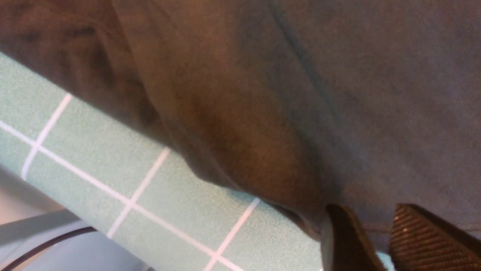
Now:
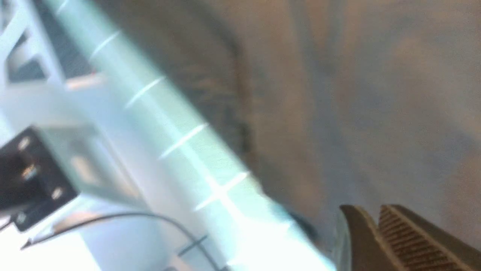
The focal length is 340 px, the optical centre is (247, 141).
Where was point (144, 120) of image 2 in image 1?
out of view
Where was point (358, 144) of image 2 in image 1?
[326, 52]
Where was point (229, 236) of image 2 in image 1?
[175, 255]
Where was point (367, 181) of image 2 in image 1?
[356, 107]
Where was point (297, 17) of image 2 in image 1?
out of view
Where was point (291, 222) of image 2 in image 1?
[260, 205]
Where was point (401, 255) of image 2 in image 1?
on the gripper
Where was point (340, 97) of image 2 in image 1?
out of view
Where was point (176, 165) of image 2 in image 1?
[53, 179]
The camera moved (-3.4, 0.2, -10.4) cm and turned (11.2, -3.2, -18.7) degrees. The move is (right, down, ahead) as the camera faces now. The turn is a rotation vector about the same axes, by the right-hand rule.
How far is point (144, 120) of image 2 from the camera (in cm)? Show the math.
In image 1: out of view, so can't triangulate
Depth: about 27.2 cm
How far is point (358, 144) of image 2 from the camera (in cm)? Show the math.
In image 1: (326, 52)
Lens distortion: small
With the camera's turn undone = (326, 52) rotated by (-11.2, 3.2, 18.7) degrees = (358, 151)
Shift in y = 151 - 144 = 7 px, too small to triangulate
Depth: about 24.8 cm
